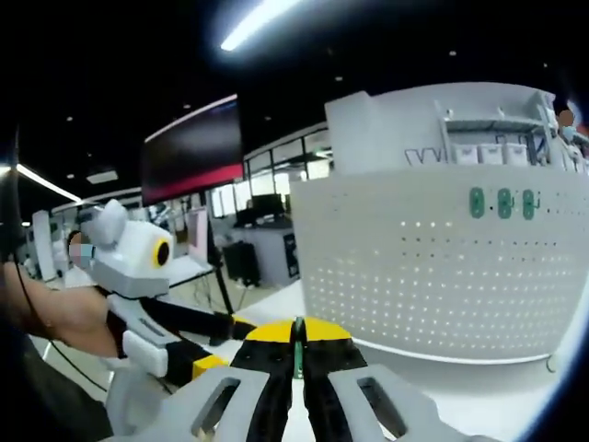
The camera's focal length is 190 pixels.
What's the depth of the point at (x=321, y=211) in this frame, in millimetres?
Roughly 389 mm.
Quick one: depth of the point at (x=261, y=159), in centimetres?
The point at (x=261, y=159) sits about 485.5 cm away.
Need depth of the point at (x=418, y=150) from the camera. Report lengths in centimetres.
Its depth is about 213.1 cm.
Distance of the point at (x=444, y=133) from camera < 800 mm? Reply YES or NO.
NO
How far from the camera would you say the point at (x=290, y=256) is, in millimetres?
Approximately 2631 mm.
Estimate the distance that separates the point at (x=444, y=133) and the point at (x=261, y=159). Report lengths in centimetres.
The distance is about 429.7 cm.
